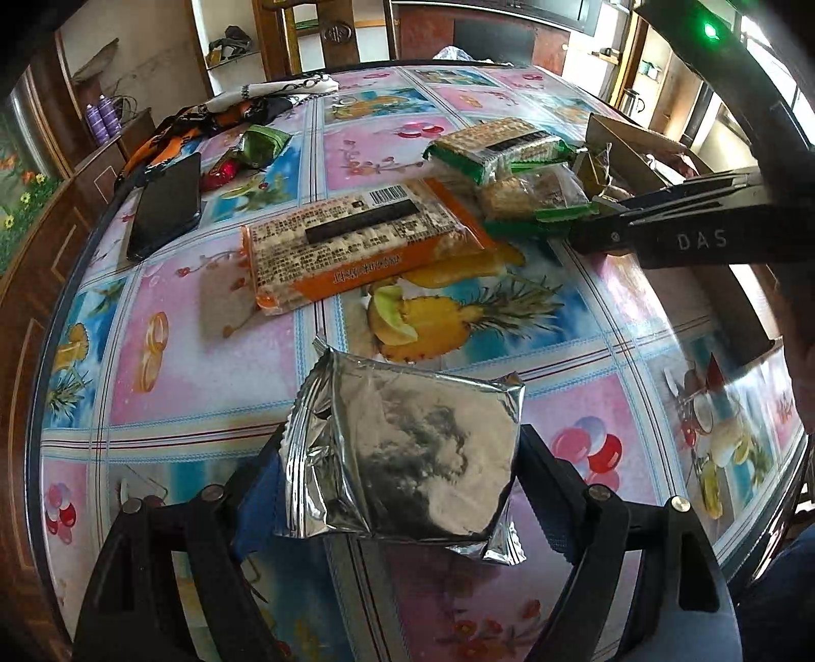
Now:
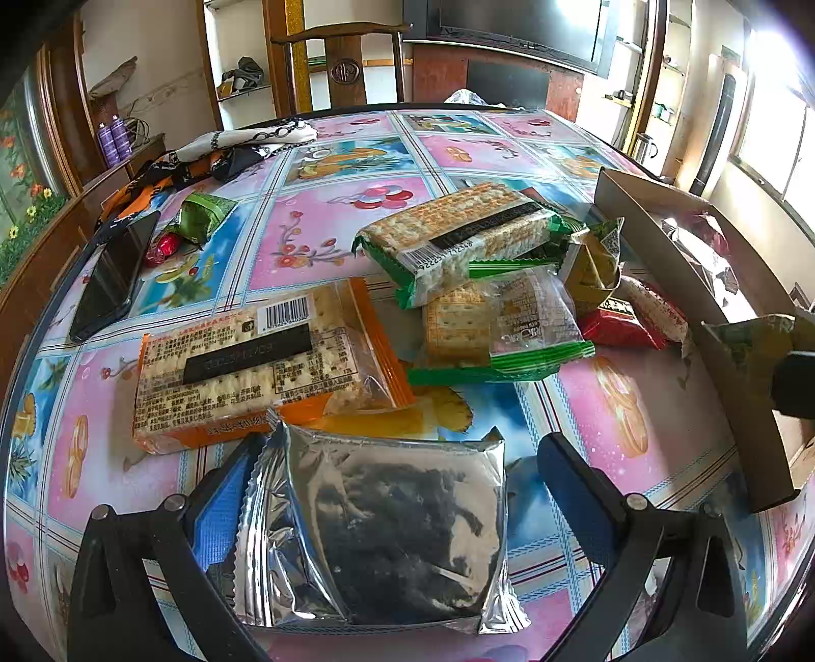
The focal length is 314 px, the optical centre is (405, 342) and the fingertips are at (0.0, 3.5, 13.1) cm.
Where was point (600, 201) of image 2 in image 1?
[590, 139]
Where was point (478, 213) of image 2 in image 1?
[510, 134]
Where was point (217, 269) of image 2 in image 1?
[288, 181]
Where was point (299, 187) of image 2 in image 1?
[341, 124]
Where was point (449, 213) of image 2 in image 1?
[490, 134]
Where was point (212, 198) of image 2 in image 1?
[271, 130]
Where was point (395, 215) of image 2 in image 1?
[451, 135]
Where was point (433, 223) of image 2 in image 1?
[482, 139]
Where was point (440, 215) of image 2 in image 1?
[485, 134]
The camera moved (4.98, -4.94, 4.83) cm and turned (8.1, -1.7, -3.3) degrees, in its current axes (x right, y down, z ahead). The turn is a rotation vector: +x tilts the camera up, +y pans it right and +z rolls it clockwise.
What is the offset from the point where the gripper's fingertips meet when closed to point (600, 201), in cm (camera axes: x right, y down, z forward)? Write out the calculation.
Same point in image 1: (590, 139)
Lens distortion: too large to triangulate
Depth: about 23.1 cm
Right of the camera: about 18.2 cm
Down from the camera: about -13.2 cm
Offset = (right, down, depth) - fingertips = (18.2, -13.2, 23.1) - (0.0, 3.5, 13.1) = (18.2, -16.7, 10.0) cm
Would closing now pinch that exact spot? no
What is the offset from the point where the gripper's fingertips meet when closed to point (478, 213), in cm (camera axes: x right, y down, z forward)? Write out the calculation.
Same point in image 1: (510, 134)
Lens distortion: too large to triangulate
Depth: about 14.1 cm
Right of the camera: about 3.5 cm
Down from the camera: about -6.3 cm
Offset = (right, down, depth) - fingertips = (3.5, -6.3, 14.1) - (0.0, 3.5, 13.1) = (3.5, -9.8, 1.0) cm
Would closing now pinch that exact spot? no
